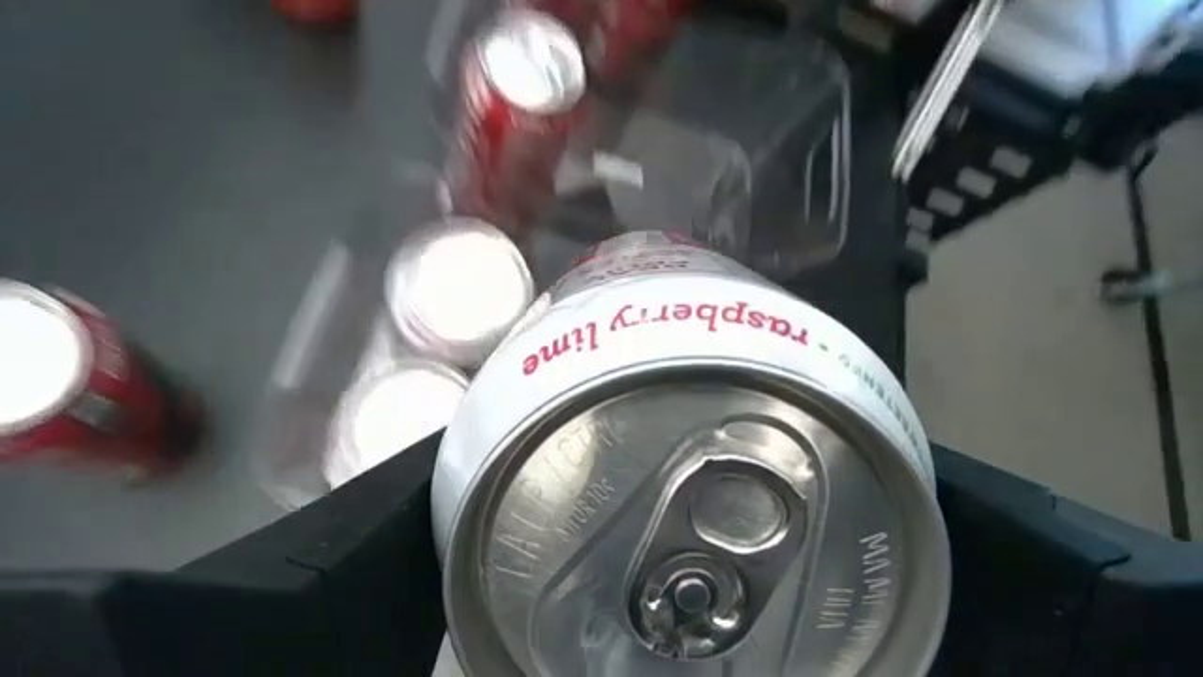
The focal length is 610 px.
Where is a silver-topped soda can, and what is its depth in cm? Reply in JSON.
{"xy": [690, 525], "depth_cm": 7.1}
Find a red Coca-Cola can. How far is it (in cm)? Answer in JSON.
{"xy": [94, 407], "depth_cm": 22.5}
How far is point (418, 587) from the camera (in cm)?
8.0
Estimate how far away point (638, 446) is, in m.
0.071
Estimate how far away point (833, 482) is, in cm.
7.2
